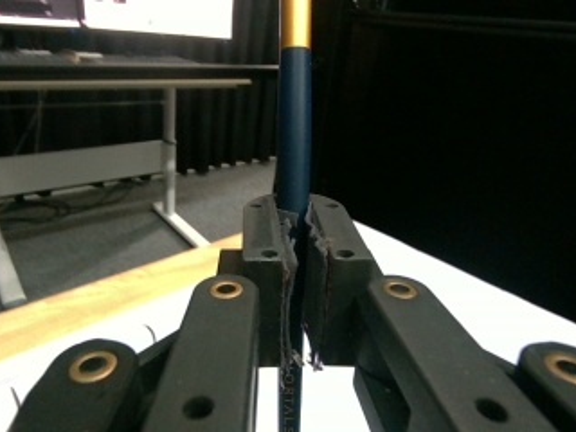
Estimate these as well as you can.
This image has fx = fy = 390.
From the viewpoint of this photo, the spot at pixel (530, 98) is 108 cm away.
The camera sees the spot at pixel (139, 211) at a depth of 195 cm.
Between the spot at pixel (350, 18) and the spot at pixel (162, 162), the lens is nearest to the spot at pixel (350, 18).
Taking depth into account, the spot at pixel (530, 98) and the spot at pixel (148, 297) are 109 cm apart.
